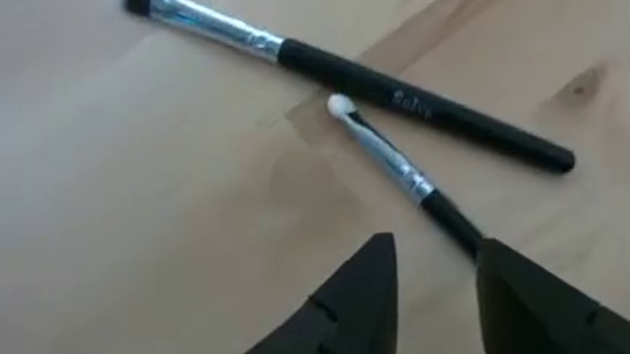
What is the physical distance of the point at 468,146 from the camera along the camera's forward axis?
137 mm

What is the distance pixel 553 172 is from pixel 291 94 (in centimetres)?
7.4

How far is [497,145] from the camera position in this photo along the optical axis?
136 mm

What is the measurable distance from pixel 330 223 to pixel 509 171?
0.05 meters

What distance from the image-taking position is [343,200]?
13.8 centimetres

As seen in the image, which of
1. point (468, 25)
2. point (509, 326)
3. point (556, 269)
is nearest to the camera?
point (509, 326)

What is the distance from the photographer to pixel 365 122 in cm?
14.3

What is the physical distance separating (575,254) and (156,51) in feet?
0.41

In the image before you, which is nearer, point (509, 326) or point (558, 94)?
point (509, 326)

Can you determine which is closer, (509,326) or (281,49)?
(509,326)

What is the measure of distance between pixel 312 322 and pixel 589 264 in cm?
8.8

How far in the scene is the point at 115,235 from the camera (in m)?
0.14

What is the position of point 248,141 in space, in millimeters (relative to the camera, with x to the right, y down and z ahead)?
(-17, -9, 146)

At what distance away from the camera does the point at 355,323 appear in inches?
2.72

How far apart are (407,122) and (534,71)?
0.128 feet

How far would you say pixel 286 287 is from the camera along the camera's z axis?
13.3 centimetres

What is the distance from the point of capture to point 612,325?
65 millimetres

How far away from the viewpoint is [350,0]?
0.506 feet

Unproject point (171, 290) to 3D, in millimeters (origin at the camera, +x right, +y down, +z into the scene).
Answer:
(-34, 28, 137)

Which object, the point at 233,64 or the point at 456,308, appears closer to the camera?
the point at 456,308

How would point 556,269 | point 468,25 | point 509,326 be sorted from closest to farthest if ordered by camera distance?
point 509,326
point 556,269
point 468,25

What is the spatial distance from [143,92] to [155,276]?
5.0 cm

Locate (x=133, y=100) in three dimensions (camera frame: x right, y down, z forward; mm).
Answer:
(-48, -21, 153)
